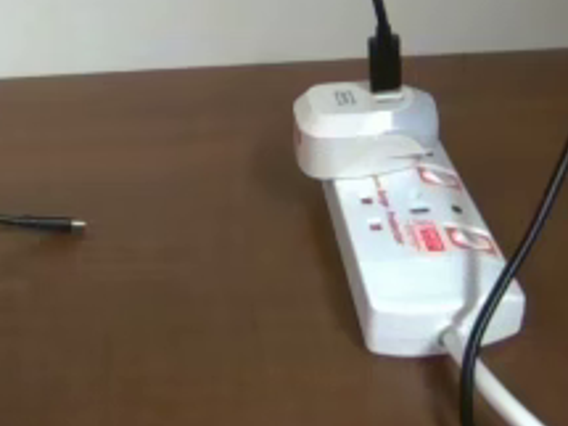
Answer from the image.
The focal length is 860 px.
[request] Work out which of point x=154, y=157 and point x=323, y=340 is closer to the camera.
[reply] Point x=323, y=340.
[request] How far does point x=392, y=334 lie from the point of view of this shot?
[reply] 35.9 centimeters.
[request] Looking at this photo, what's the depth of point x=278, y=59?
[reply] 61.9 centimeters.
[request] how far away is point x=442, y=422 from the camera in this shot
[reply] 33.5 centimeters.
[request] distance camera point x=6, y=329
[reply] 37.2 centimeters.
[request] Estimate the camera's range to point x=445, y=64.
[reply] 61.3 centimeters.
